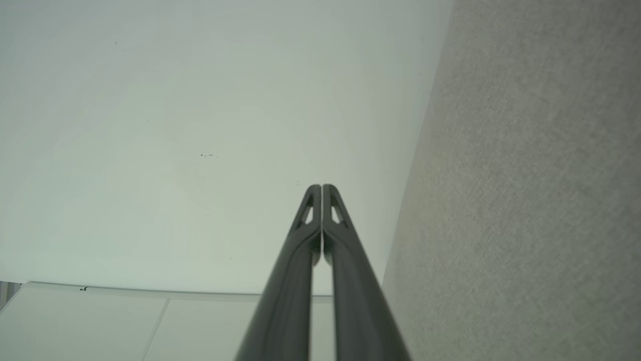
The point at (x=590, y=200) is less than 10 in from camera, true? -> Yes
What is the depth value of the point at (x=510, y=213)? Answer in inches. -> About 7.2 in
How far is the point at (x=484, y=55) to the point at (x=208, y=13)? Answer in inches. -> About 20.1 in
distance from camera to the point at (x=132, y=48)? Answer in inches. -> About 19.6 in
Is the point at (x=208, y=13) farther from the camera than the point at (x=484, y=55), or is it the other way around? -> The point at (x=208, y=13)
